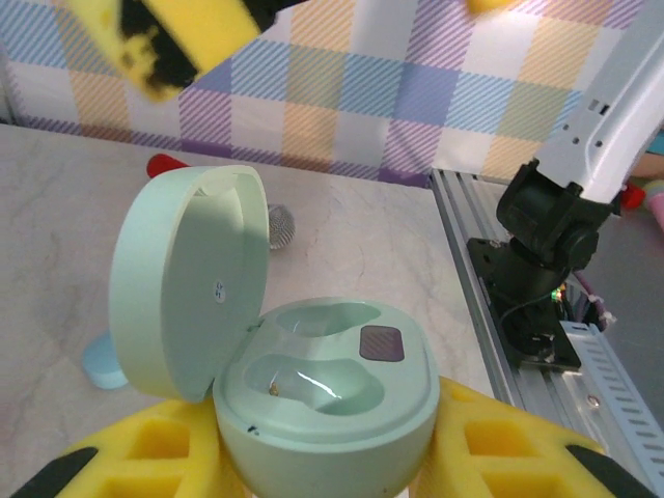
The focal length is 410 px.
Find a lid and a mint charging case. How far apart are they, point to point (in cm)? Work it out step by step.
Lid: at (192, 249), depth ≈ 7.0 cm
Mint charging case: at (324, 388), depth ≈ 7.0 cm
Gap in the image plane ≈ 3.3 cm
Depth gap = 7.0 - 7.0 = 0.0 cm
Total distance = √(gap in the image plane² + depth gap²) = √(3.3² + 0.0²) = 3.3 cm
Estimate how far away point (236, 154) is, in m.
0.717
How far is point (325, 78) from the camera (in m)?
0.636
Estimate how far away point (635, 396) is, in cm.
37.4
